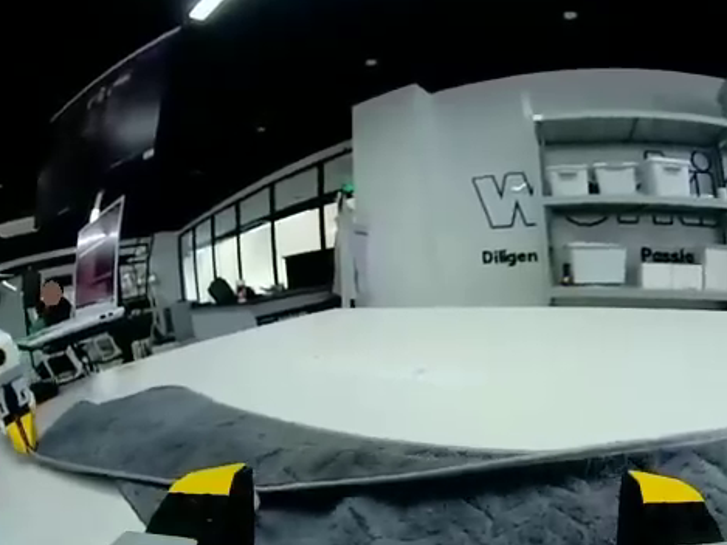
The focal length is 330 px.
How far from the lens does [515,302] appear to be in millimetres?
2420

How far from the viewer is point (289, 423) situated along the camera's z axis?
0.268 metres

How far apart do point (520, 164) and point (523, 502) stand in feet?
8.903

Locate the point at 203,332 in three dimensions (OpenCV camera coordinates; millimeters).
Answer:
(-1534, 491, 2824)

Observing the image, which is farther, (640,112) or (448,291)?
(448,291)

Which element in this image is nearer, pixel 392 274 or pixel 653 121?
pixel 653 121

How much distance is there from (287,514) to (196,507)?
0.093 m

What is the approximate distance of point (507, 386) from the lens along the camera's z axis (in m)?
0.315

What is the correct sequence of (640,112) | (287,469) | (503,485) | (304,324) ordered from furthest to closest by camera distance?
(640,112) → (304,324) → (287,469) → (503,485)

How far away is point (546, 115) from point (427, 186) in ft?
4.138

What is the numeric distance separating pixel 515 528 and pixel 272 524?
0.129 m

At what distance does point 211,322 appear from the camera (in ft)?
8.813

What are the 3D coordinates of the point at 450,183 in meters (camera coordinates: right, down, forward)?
(0.715, -0.787, 2.706)

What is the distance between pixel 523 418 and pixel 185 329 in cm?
665.4

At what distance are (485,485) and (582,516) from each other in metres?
0.057

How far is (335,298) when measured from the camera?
294.0 cm

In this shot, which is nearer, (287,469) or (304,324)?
(287,469)

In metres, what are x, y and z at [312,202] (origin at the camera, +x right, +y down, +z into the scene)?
(-0.717, -0.970, 4.416)

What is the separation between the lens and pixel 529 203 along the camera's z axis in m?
2.326

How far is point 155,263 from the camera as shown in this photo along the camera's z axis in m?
6.569

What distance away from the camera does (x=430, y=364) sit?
1.413ft

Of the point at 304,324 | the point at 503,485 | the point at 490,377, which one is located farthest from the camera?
the point at 304,324

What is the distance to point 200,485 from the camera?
84mm
